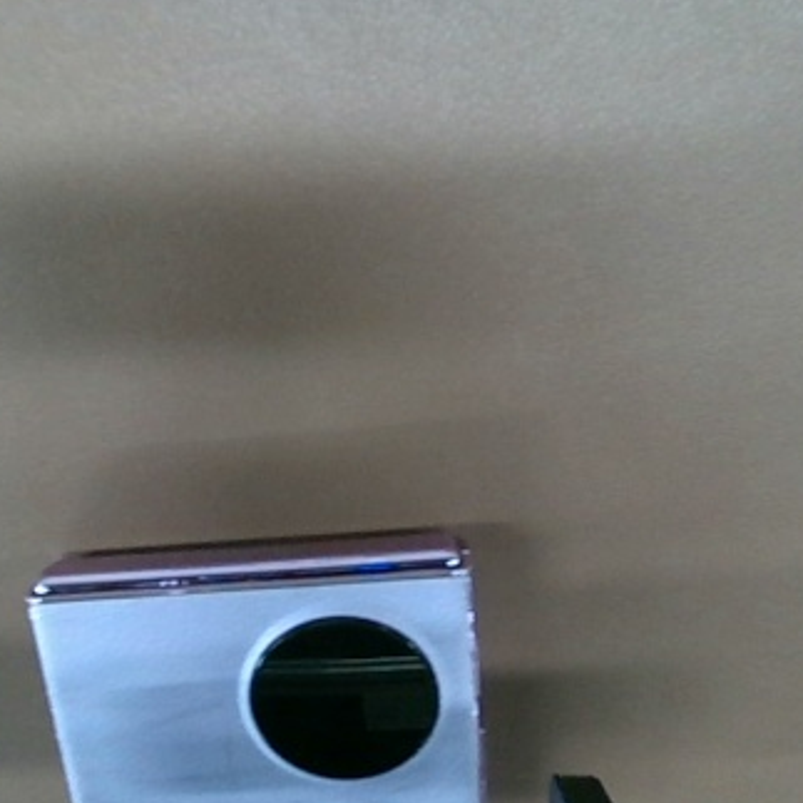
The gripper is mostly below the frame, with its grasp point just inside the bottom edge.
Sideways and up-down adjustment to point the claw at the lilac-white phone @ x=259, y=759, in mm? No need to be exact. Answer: 1 millimetre to the left / 6 millimetres up
